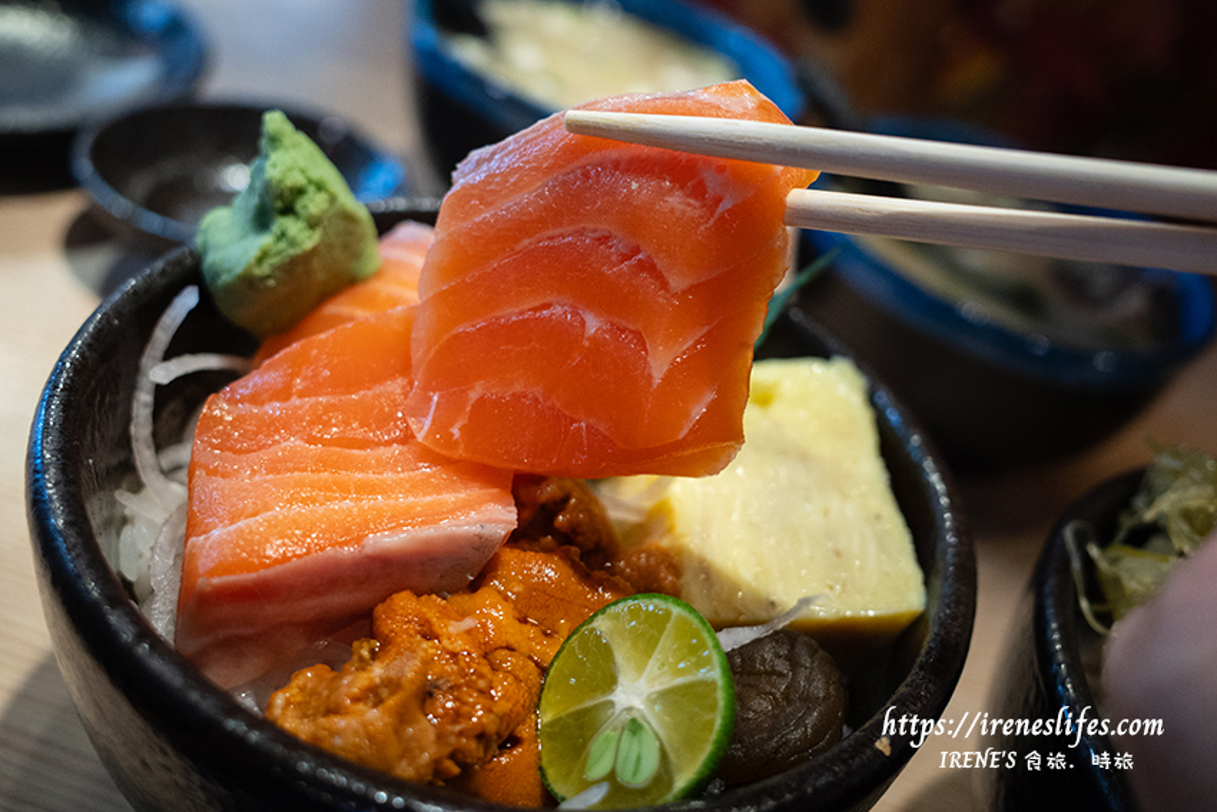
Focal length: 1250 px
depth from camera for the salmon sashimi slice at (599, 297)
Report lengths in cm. 15.9
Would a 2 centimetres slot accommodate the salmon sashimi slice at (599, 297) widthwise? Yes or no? no
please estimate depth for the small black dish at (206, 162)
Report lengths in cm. 30.5
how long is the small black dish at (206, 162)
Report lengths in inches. 3.1
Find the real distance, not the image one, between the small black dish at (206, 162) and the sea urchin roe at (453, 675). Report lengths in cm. 20.0
